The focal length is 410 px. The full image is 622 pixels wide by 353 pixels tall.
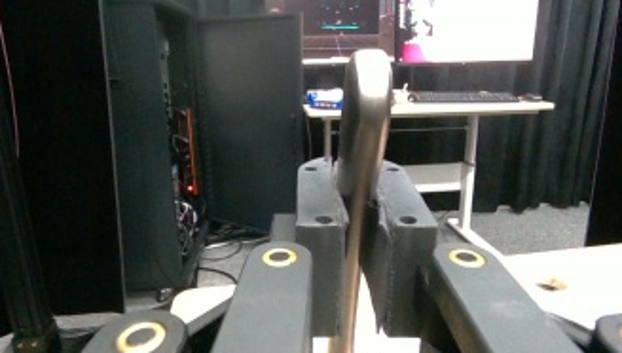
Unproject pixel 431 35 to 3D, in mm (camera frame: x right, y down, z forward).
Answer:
(538, -632, 1829)

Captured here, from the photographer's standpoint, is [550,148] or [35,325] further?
[550,148]

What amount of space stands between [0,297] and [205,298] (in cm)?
96.9

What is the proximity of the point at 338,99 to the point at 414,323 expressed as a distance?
1.465 m

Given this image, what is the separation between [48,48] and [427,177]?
1.682 m

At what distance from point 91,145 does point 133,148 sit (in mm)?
190

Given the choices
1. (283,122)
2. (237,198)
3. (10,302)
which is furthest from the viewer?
(237,198)

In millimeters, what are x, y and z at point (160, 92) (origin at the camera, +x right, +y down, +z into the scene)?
(-509, -285, 1381)

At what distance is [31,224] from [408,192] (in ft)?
4.564

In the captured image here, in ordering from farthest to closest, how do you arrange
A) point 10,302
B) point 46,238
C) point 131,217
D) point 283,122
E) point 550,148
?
1. point 550,148
2. point 283,122
3. point 131,217
4. point 46,238
5. point 10,302

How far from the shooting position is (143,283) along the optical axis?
5.093 ft

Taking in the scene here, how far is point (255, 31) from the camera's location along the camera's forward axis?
5.534 feet

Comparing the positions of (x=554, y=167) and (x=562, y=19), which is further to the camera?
(x=554, y=167)

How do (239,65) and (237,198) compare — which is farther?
(237,198)

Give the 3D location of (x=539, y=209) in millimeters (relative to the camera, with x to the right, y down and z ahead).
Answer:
(1364, 198, 2456)

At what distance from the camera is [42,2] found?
1080 millimetres

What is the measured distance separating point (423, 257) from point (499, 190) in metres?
2.566

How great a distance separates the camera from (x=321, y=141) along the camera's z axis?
2.002m

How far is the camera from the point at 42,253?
4.148 ft

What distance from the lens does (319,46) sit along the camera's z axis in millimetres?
1814

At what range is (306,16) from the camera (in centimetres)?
176.6

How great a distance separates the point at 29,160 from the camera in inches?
46.56

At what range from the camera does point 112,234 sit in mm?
1303
